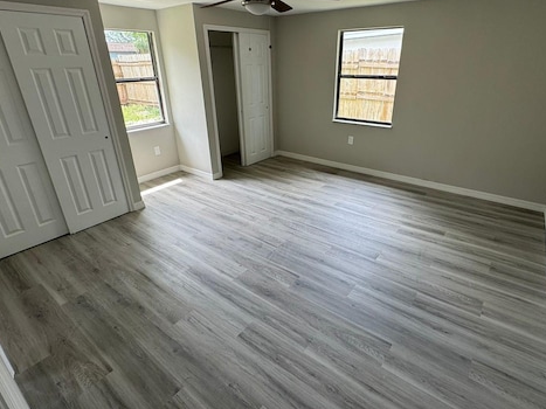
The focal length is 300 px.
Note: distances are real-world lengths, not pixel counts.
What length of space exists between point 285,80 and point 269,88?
0.30 metres

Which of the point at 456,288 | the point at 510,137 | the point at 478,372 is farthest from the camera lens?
the point at 510,137

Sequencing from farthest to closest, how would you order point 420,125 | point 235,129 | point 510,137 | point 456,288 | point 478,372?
point 235,129 → point 420,125 → point 510,137 → point 456,288 → point 478,372

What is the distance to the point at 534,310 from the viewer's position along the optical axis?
6.66 ft

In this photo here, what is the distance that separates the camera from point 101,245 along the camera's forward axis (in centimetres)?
299

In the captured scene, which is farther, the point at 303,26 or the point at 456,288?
the point at 303,26

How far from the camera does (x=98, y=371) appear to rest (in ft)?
6.00

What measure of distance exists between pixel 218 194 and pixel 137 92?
5.97ft

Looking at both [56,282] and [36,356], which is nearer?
[36,356]

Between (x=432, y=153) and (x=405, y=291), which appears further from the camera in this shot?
(x=432, y=153)

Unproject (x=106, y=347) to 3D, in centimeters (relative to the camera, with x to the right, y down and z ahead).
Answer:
(-101, 87, 196)

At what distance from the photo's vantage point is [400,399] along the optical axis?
1.59 m

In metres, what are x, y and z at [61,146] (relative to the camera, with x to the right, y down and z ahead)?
(-1.99, -0.57, 2.92)

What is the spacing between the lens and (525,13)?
271 cm

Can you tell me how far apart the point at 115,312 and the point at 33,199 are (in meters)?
1.56

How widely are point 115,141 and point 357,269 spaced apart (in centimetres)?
279

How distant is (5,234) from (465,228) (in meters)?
4.41

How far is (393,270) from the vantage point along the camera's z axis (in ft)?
8.13

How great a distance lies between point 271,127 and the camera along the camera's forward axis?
5.17 meters

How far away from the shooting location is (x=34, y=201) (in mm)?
2936

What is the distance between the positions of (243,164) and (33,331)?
135 inches

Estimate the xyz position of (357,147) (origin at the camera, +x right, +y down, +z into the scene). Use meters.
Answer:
(1.32, -0.89, 4.48)

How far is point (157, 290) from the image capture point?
2396mm
